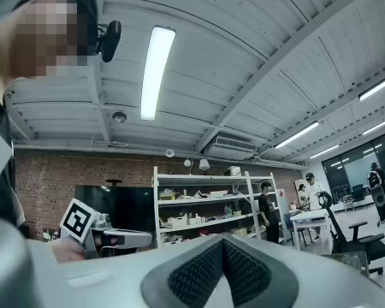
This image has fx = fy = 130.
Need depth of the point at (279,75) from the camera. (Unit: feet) 5.0ft
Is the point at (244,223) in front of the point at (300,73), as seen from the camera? no
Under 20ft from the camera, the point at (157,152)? yes
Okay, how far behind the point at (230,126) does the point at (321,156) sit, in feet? 3.6ft
